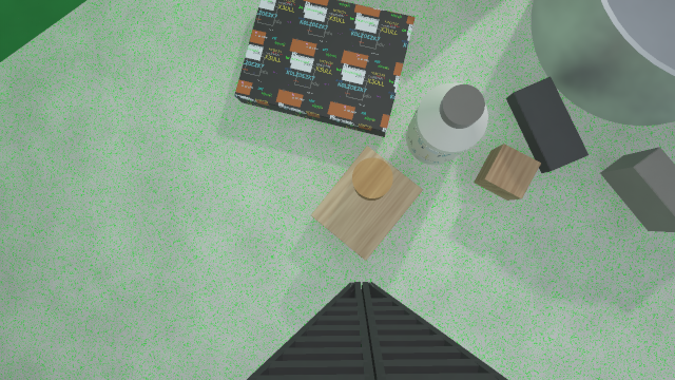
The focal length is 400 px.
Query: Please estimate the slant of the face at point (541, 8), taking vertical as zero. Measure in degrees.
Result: 0 deg
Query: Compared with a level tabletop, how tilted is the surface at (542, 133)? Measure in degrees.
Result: 0 deg
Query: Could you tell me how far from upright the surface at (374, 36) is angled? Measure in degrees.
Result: 90 deg
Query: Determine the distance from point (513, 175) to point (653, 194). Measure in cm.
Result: 11.7 centimeters
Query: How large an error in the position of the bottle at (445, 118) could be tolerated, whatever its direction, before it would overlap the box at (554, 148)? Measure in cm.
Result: 5.3 centimeters
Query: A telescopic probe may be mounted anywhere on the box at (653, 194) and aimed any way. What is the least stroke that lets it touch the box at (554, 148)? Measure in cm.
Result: 2.5 centimeters
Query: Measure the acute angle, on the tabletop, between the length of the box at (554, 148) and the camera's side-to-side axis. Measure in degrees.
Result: 67 deg
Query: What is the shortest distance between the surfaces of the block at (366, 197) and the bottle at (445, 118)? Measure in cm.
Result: 2.5 centimeters
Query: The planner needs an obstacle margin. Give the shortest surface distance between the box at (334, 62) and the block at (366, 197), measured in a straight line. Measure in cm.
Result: 1.7 centimeters
